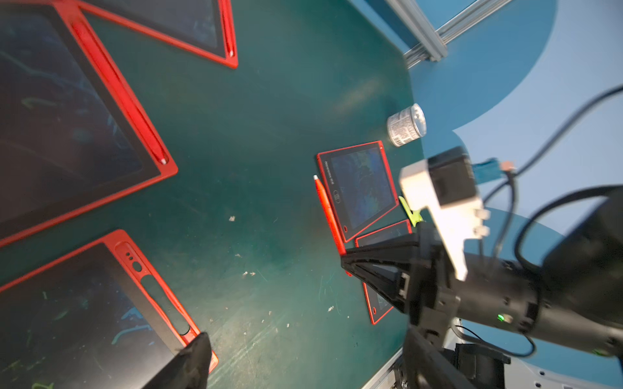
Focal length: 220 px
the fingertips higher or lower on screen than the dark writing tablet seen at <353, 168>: lower
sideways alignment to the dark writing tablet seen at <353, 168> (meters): right by 0.085
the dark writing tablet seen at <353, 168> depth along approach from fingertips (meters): 0.329
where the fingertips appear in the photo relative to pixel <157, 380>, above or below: above
